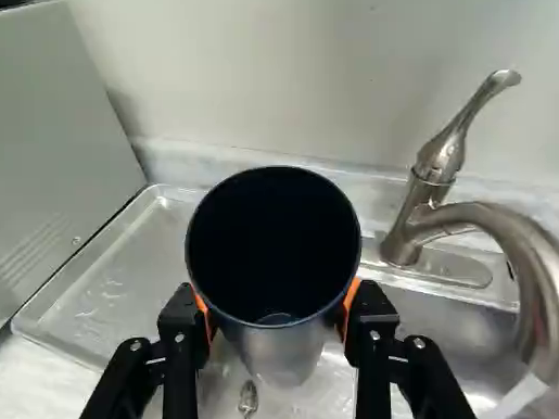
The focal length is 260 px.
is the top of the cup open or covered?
it's open
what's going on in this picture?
a black gripper is holding a dark cup over a metal sink area, with a faucet on the right.
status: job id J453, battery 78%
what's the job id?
J453
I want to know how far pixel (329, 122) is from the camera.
40.9 centimetres.
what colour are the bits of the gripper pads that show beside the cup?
they're orange.
